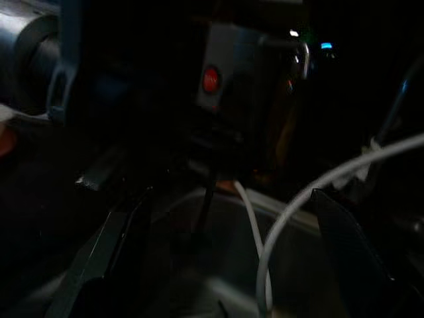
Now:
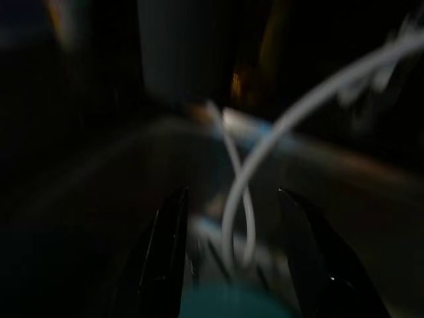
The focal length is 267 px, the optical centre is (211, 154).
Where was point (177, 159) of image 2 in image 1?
[207, 222]
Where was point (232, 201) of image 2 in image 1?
[264, 249]
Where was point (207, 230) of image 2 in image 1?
[222, 291]
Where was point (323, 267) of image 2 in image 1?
on the gripper
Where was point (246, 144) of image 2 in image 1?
[263, 214]
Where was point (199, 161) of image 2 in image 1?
[223, 226]
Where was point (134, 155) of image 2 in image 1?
[178, 214]
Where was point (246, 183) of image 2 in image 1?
[275, 236]
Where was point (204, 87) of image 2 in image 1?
[234, 168]
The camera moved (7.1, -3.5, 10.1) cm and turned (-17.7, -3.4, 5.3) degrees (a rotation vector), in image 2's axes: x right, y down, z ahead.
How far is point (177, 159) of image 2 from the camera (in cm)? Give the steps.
Match in image 1: (207, 222)
Lens distortion: small
Without the rotation = (207, 222) rotated by (17.7, 3.4, -5.3) degrees = (225, 138)
Disparity in x = 225 − 177 = 48 px
Pixels from centre = 225 − 211 = 14 px
Depth = (focal length × move right − pixels from centre × move ahead) ÷ disparity = (267 × 7.1 − 14 × 10.1) ÷ 48 = (1895.7 − 141.4) ÷ 48 = 1754.3 ÷ 48 = 36.5 cm
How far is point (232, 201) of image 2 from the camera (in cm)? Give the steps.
Match in image 1: (264, 249)
Lens distortion: small
Without the rotation = (264, 249) rotated by (17.7, 3.4, -5.3) degrees = (282, 158)
Disparity in x = 282 − 232 = 50 px
Pixels from centre = 282 − 211 = 71 px
Depth = (focal length × move right − pixels from centre × move ahead) ÷ disparity = (267 × 7.1 − 71 × 10.1) ÷ 50 = (1895.7 − 717.1) ÷ 50 = 1178.6 ÷ 50 = 23.6 cm
